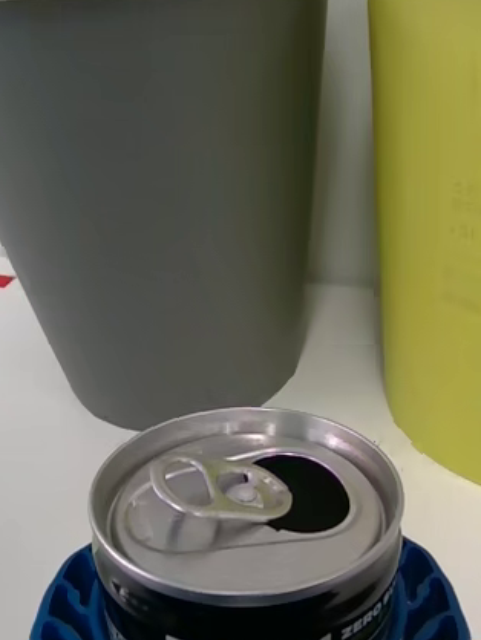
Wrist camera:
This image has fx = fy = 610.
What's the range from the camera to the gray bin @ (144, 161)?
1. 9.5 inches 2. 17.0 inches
1.

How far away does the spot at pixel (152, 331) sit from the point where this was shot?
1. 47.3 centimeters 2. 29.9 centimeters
2.

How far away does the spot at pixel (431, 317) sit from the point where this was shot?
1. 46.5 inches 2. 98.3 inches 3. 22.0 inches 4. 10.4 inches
4.

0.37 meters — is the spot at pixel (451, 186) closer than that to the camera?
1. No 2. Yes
2.

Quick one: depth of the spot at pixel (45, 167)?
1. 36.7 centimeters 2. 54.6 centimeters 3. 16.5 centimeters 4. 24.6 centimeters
4.

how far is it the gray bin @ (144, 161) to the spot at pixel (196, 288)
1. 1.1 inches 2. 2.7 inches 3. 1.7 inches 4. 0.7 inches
2.

